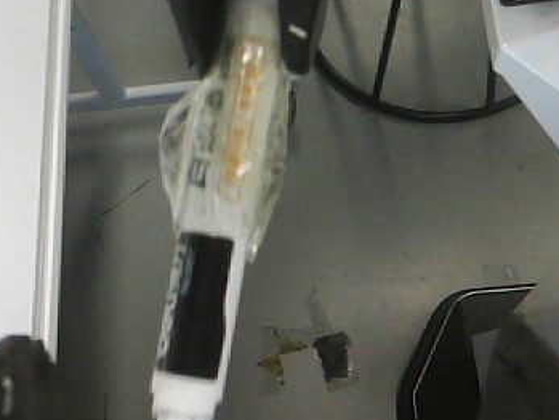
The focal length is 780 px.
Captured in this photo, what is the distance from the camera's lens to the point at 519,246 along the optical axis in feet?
3.764

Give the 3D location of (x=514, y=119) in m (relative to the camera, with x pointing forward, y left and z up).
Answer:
(1.223, -0.364, 0.140)

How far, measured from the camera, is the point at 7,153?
49.1cm

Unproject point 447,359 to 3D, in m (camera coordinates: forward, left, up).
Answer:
(0.972, -0.208, -0.185)

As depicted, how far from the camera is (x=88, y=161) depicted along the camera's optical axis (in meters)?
1.241

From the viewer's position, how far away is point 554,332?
728 millimetres

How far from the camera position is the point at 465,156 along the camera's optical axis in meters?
1.210

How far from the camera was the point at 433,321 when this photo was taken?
1.067m

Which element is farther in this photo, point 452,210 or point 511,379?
point 452,210

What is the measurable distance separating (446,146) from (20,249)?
85.8 cm

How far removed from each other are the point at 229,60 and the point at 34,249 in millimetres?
355

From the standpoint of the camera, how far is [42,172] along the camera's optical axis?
1.673ft

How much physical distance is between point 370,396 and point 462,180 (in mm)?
355

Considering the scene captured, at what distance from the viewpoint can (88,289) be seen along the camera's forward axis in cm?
116.6

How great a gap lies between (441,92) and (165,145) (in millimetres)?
1120

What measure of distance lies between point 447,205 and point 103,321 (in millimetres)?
539

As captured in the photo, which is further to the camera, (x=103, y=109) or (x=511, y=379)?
(x=103, y=109)

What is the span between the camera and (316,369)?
110.8 cm

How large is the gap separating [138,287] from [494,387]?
42.58 inches

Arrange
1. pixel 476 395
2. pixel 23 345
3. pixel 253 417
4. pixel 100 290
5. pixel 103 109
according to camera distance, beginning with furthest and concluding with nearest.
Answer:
1. pixel 103 109
2. pixel 100 290
3. pixel 253 417
4. pixel 476 395
5. pixel 23 345

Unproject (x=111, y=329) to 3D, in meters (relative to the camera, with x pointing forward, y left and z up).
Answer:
(1.143, 0.245, -0.174)

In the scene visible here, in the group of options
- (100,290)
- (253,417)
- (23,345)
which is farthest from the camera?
(100,290)
